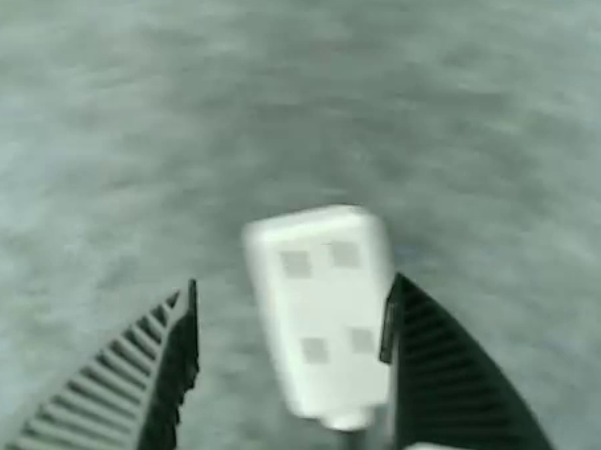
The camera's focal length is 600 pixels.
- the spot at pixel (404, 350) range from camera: 10.8 centimeters.
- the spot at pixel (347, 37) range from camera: 12.6 centimeters.
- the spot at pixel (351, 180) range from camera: 13.4 centimeters.
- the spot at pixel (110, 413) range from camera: 8.5 centimeters.
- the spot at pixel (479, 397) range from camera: 9.7 centimeters.
